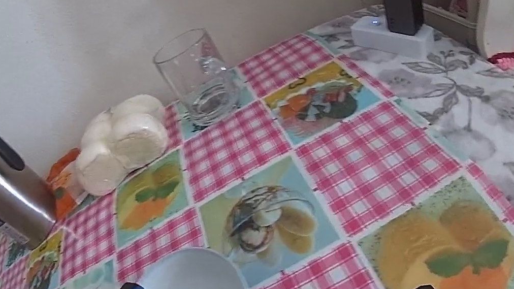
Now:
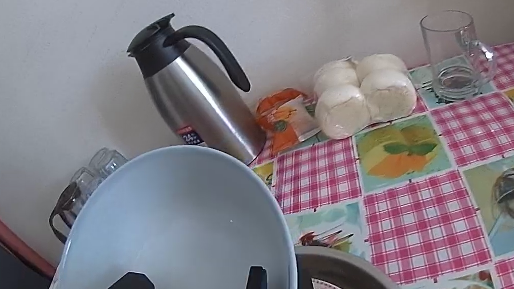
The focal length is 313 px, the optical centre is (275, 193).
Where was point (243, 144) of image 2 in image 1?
[42, 214]
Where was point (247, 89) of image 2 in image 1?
[21, 168]
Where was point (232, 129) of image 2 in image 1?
[28, 204]
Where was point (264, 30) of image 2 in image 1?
[41, 98]
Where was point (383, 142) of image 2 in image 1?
[136, 190]
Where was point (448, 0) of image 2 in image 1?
[210, 15]
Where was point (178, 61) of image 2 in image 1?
out of view
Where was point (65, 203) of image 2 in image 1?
out of view
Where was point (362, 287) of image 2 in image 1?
out of view
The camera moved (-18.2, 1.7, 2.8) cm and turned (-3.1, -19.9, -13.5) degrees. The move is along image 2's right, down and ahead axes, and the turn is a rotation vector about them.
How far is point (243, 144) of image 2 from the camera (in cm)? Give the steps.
Match in image 1: (42, 214)
Lens distortion: too large to triangulate
Depth ≈ 50.7 cm
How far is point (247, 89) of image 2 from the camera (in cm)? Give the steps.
Match in image 1: (21, 168)
Lens distortion: too large to triangulate
Depth ≈ 43.6 cm
